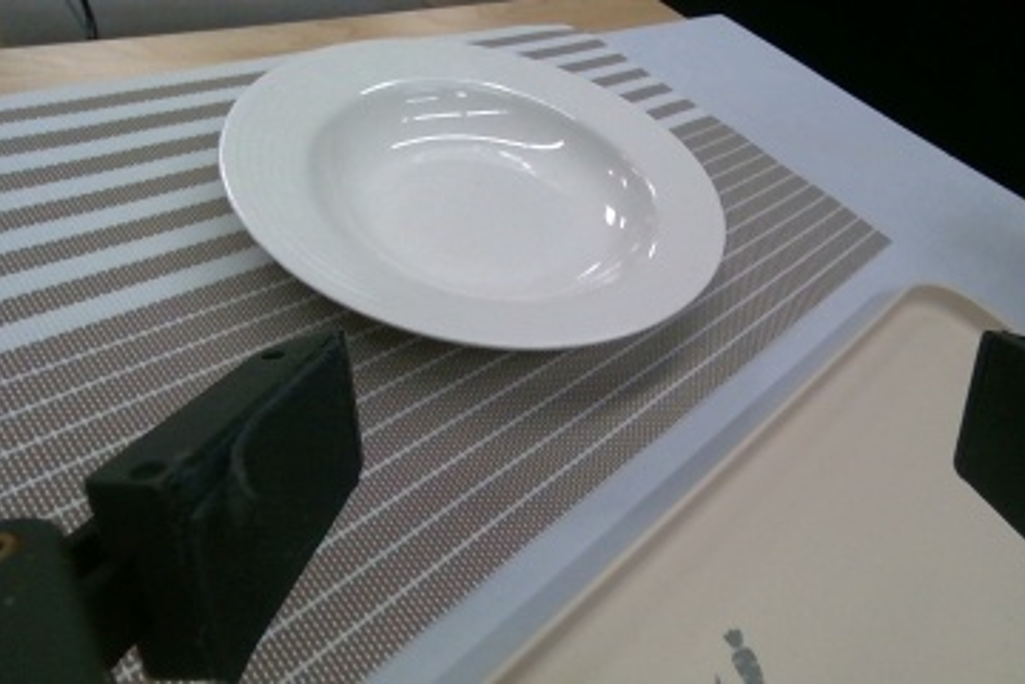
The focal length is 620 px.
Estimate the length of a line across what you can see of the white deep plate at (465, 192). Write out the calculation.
Real size ≈ 20.2 cm
Edges: (223, 133), (717, 256)
Size in the image = √((717 - 223)² + (256 - 133)²) = 509 px
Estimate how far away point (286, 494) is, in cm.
7.0
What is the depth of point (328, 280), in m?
0.203
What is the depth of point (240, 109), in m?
0.246
